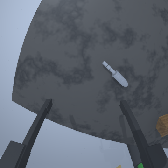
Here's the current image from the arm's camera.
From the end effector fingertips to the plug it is 7.7 cm.
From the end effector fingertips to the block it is 23.7 cm.
